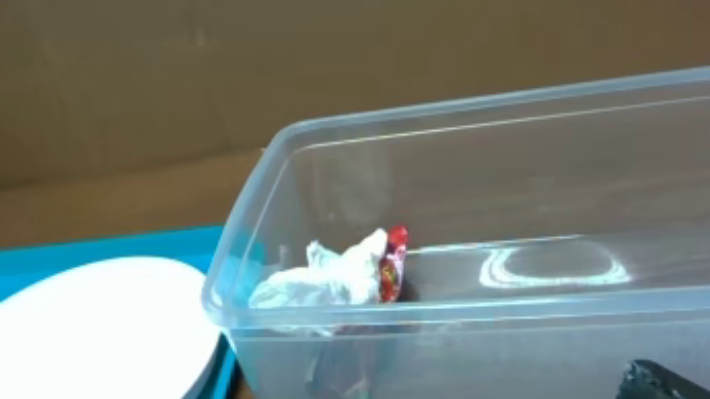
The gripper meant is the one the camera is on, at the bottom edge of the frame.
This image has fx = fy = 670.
### L/R offset to the white plate @ (87, 350) from the tips?
left: 12.8 centimetres

### depth of the white plate @ (87, 350)
41.6 centimetres

